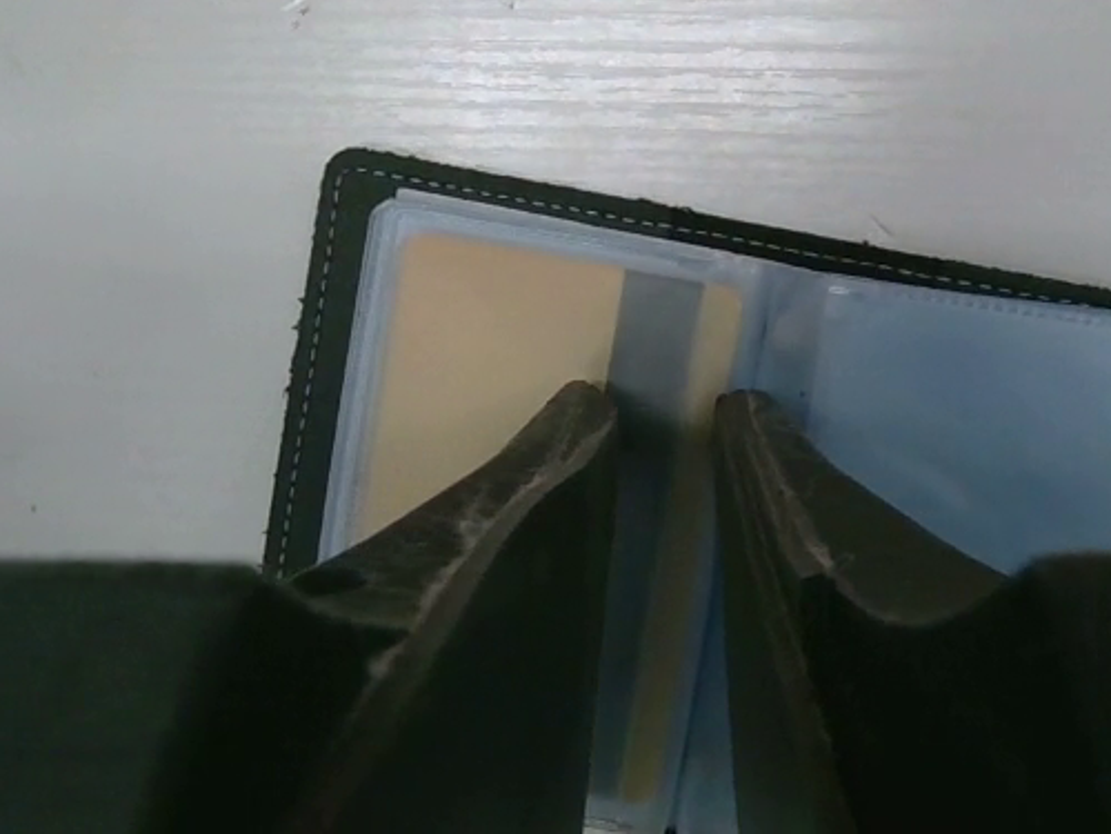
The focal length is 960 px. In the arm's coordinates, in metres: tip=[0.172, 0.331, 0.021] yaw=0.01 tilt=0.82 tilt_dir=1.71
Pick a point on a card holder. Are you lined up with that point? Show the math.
Card holder: pixel (1065, 417)
Going straight down, the gripper lands at: (669, 409)
Gap right in the picture ~ 0.061 m
Gap up in the picture ~ 0.000 m
Picture right, in the arm's axes = (cos(yaw), sin(yaw)) = (cos(0.01), sin(0.01)) = (1.000, 0.010)
Picture up, in the arm's axes = (-sin(yaw), cos(yaw)) = (-0.010, 1.000)
Move = gap right * picture right + gap up * picture up = 0.061 * (1.000, 0.010) + 0.000 * (-0.010, 1.000) = (0.061, 0.001) m
Target = tip + move = (0.172, 0.331) + (0.061, 0.001) = (0.233, 0.332) m
Distance to move = sqrt(0.061**2 + 0.001**2) = 0.061 m
Lined up (within 0.02 m)? 0.061 >= 0.02, so no
